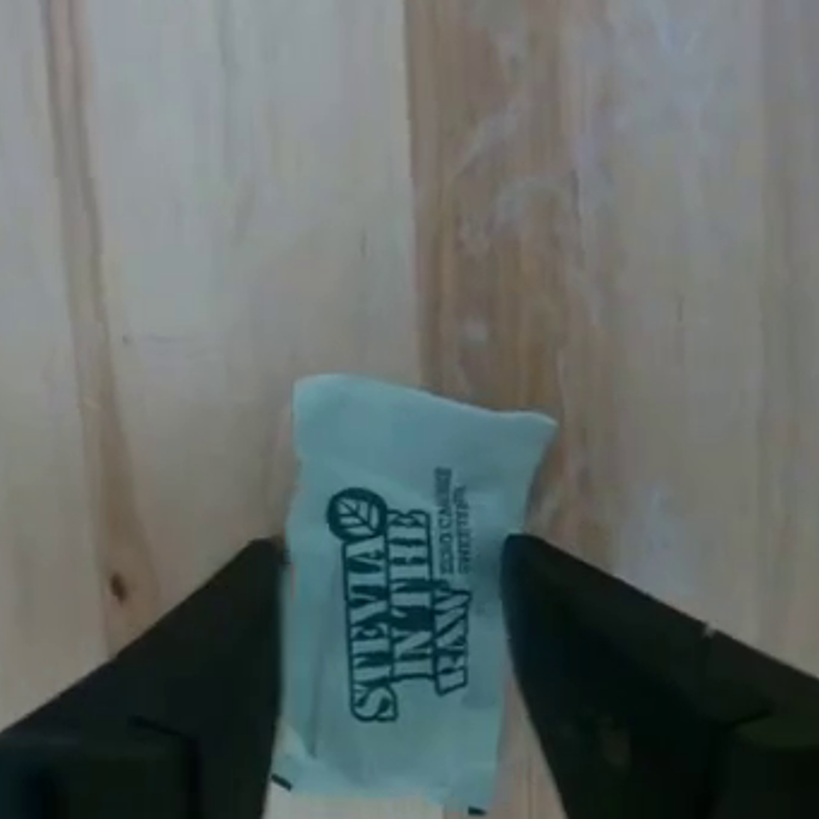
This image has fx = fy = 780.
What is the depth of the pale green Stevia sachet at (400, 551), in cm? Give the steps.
Actual size: about 5.5 cm
Edges: (359, 792), (428, 392)
Apparent size = sqrt((428 - 359)^2 + (792 - 392)^2) = 406 px
Depth = focal length * actual size / apparent size = 780 * 5.5 / 406 = 10.6 cm
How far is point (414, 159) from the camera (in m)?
0.104
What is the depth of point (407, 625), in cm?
10.3
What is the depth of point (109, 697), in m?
0.063
